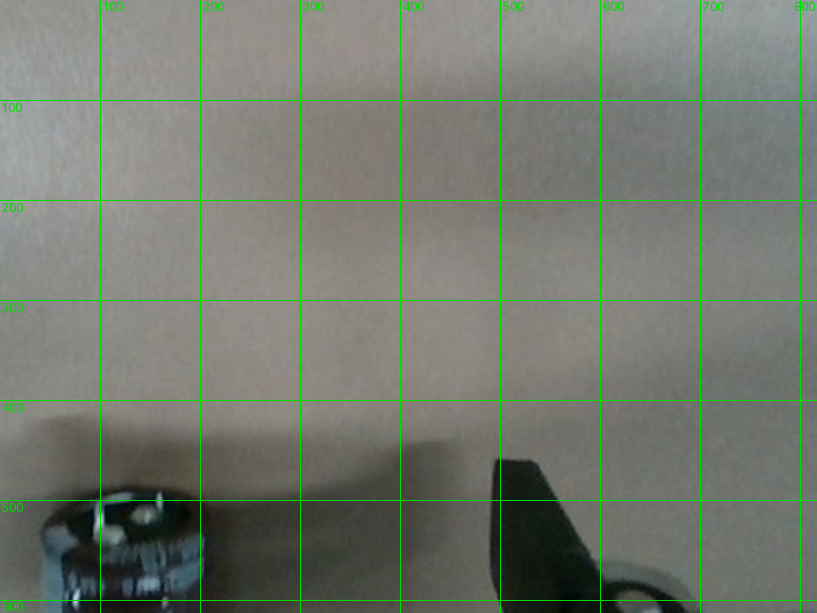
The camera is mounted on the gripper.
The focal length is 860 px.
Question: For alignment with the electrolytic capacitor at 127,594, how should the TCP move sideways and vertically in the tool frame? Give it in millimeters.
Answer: 16 mm left, 1 mm down.

